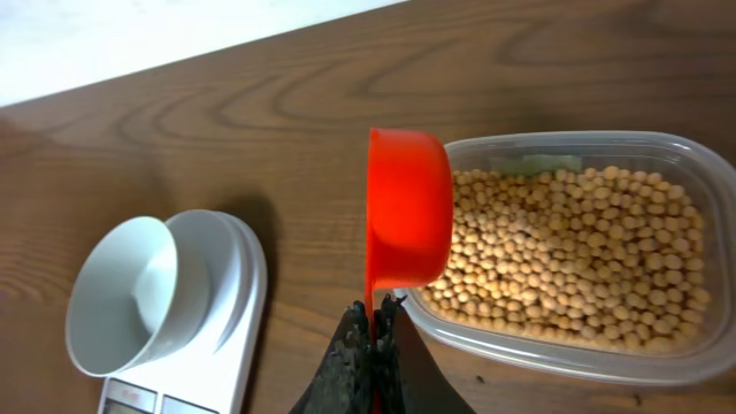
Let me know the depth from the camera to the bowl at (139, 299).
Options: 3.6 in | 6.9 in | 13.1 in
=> 13.1 in
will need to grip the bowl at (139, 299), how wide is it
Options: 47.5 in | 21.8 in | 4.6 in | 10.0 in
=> 4.6 in
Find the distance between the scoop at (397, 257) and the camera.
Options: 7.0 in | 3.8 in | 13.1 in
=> 3.8 in
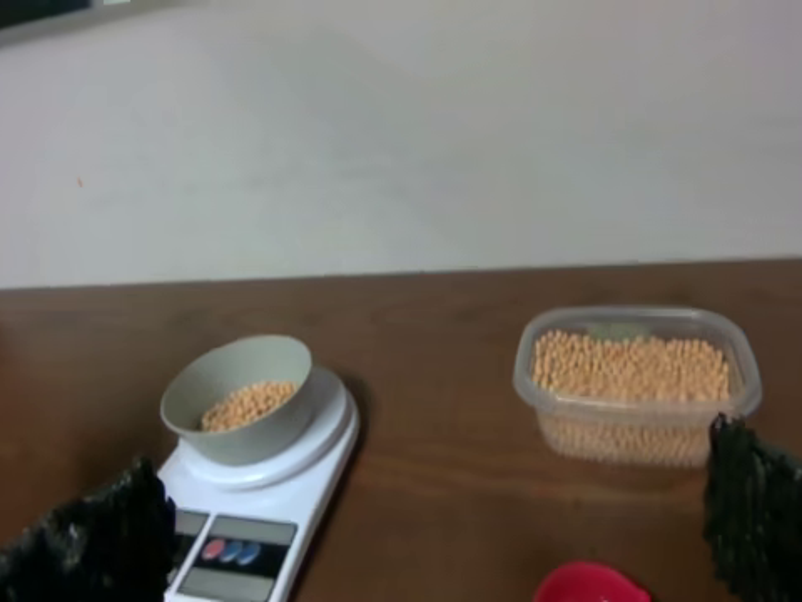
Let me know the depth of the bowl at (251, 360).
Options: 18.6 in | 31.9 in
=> 18.6 in
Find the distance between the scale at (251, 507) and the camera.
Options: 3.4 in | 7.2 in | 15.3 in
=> 15.3 in
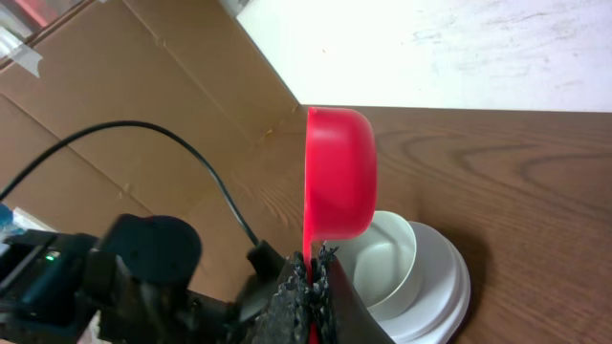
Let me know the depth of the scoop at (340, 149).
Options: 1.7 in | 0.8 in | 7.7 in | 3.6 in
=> 3.6 in
